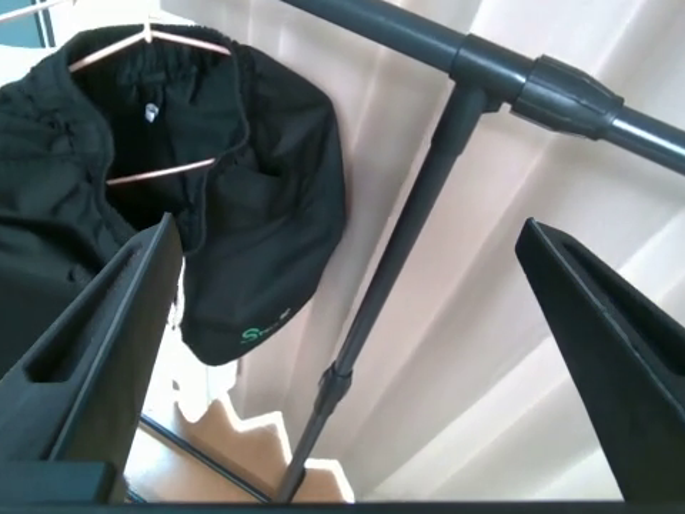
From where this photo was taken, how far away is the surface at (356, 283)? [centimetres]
75.4 cm
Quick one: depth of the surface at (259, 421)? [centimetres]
126.1 cm
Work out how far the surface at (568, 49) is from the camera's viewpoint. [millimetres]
409 mm
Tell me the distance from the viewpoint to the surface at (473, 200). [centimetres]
56.1 cm
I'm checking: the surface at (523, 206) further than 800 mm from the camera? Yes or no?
no
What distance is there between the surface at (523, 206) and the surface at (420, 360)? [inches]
15.2 in
